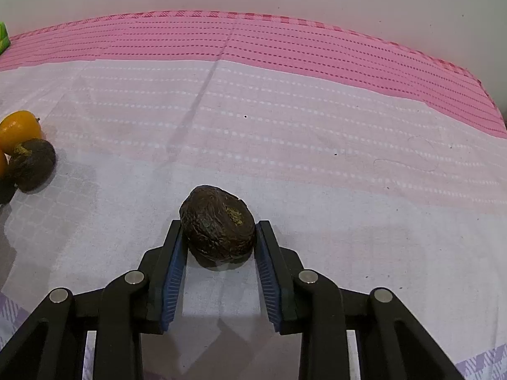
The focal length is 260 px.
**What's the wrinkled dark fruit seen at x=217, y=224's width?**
about 3.1 cm

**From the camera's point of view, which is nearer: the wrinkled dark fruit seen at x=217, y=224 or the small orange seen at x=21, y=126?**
the wrinkled dark fruit

